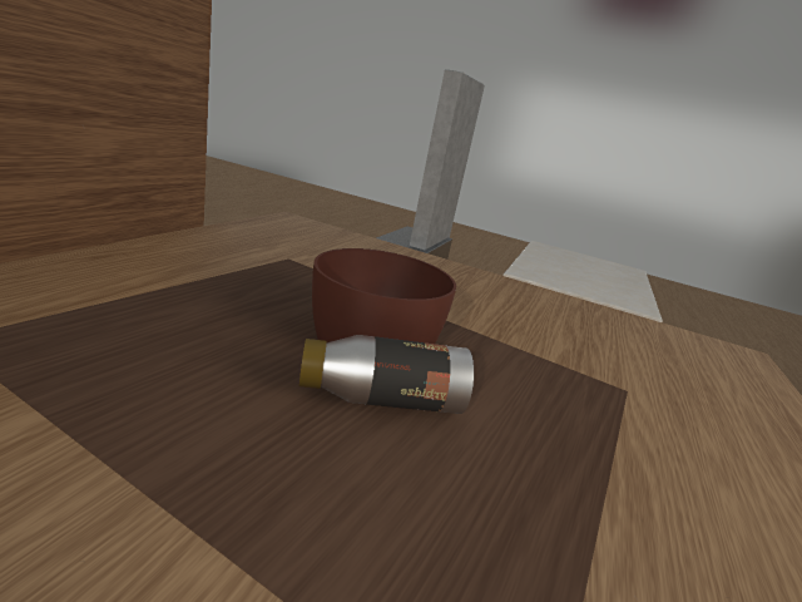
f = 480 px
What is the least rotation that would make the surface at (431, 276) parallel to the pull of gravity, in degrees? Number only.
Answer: 2
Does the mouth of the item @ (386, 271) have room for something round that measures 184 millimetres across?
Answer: nope
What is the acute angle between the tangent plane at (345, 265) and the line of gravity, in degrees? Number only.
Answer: 4
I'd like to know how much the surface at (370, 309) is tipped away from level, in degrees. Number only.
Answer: 87
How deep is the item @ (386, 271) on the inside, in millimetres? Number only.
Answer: 59
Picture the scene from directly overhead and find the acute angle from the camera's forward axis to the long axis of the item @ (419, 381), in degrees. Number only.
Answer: 80
